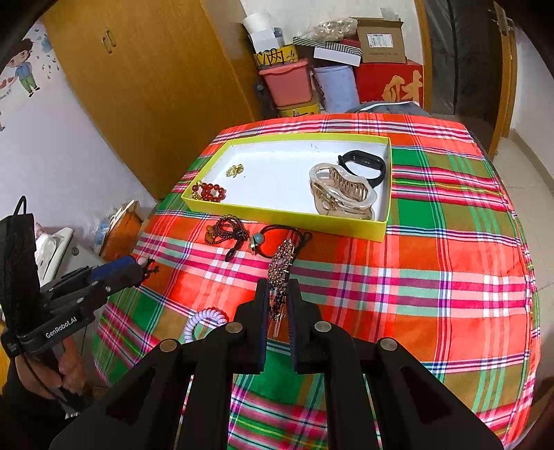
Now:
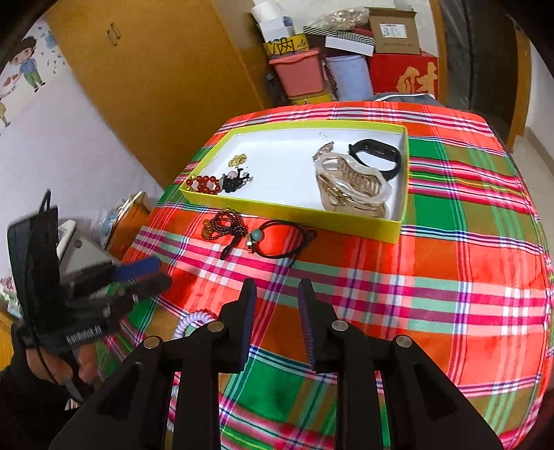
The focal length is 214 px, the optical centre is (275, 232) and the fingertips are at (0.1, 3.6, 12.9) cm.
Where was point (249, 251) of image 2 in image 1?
[252, 253]
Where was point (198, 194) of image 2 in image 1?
[200, 202]
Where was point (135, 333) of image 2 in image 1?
[142, 335]
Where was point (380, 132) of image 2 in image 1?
[366, 143]
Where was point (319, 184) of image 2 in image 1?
[313, 191]
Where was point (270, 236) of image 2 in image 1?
[270, 239]
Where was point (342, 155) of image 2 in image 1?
[334, 165]
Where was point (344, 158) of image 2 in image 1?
[335, 168]
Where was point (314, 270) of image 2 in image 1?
[312, 267]
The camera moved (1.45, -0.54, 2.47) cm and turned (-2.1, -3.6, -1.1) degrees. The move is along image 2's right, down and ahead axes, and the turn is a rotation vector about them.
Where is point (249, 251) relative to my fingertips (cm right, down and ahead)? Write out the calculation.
Same point in image 1: (252, 253)
Lens distortion: small
With the camera's turn undone = (252, 253) rotated by (2.1, 3.6, 1.1) degrees = (265, 245)
Disparity in x = 265 - 249 = 16 px
Pixels from centre = 265 - 275 = -10 px
Depth = (focal length * move right - pixels from centre * move ahead) / disparity = (214 * 1.45 - (-10) * 2.47) / 16 = (310.3 - (-24.7)) / 16 = 335 / 16 = 20.9 cm
Right of the camera = (x - centre x) * depth / focal length = (249 - 275) * 20.9 / 214 = -2.5 cm
Down from the camera = (y - centre y) * depth / focal length = (251 - 232) * 20.9 / 214 = 1.9 cm
From the fingertips = (right, down, depth) - fingertips = (-2.5, 1.9, 20.9) - (0.1, 3.6, 12.9) = (-2.6, -1.7, 8.0) cm
Between the fingers? no
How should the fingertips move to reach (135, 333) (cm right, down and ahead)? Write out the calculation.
Same point in image 1: (142, 335)
Lens distortion: too large to triangulate
Estimated depth ~ 20.2 cm
Right of the camera ~ -17.3 cm
Down from the camera ~ 12.6 cm
From the fingertips = (right, down, depth) - fingertips = (-17.3, 12.6, 20.2) - (0.1, 3.6, 12.9) = (-17.4, 9.0, 7.3) cm
Between the fingers? no
